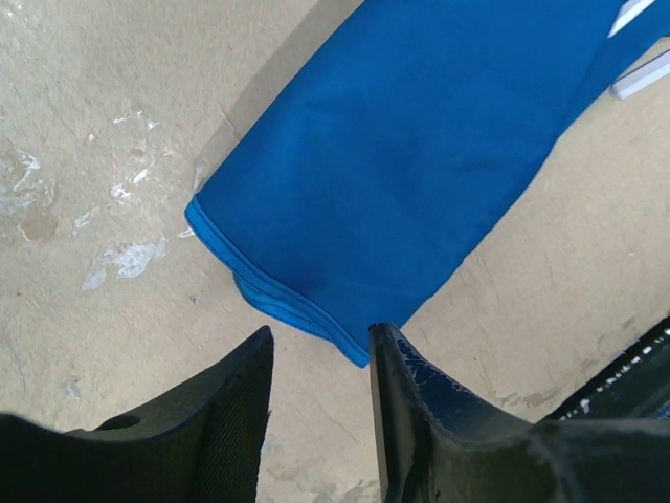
**Question:** What's the depth to the surface at (129, 244)?
**Answer:** 19.1 centimetres

**Question:** Say how much deeper the surface at (528, 393) sits than the surface at (214, 42).
**Answer:** 11.2 centimetres

**Question:** Tell me the distance between the surface at (528, 393) and the surface at (602, 468).
**Answer:** 27.6 centimetres

**Question:** Which is farther away in this picture, the surface at (143, 344) or the surface at (602, 468)?
**Answer:** the surface at (143, 344)

**Question:** If you measured from the camera, would the surface at (451, 261) or the surface at (653, 365) be closer?
**Answer:** the surface at (451, 261)

